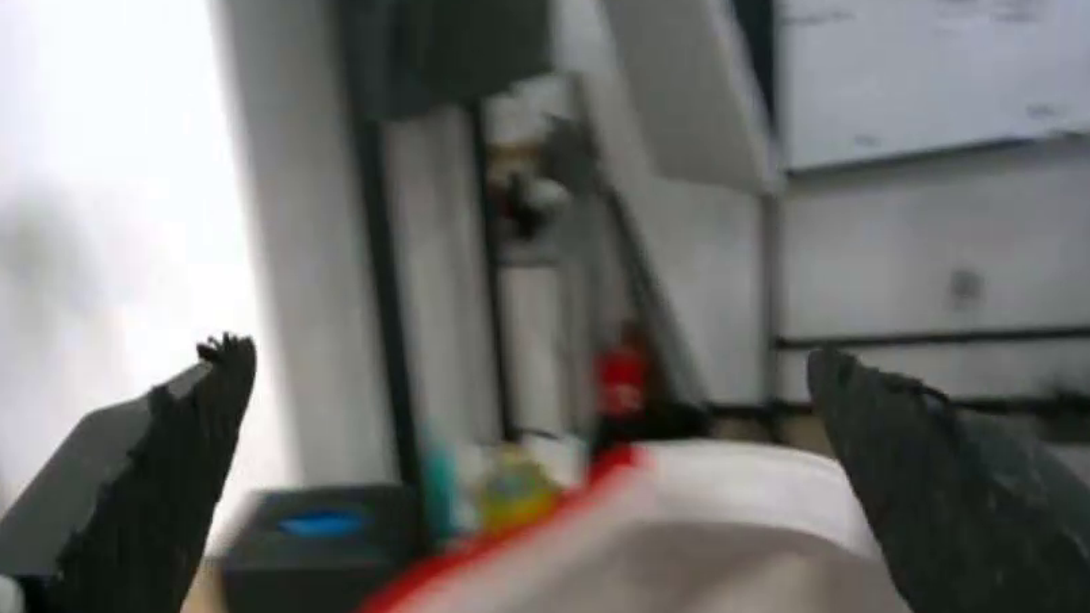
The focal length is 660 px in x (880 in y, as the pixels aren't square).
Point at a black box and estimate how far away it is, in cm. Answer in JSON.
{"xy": [312, 552], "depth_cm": 69.2}
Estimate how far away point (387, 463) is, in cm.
103.3
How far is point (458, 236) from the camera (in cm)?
137.1
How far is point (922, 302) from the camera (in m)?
2.613
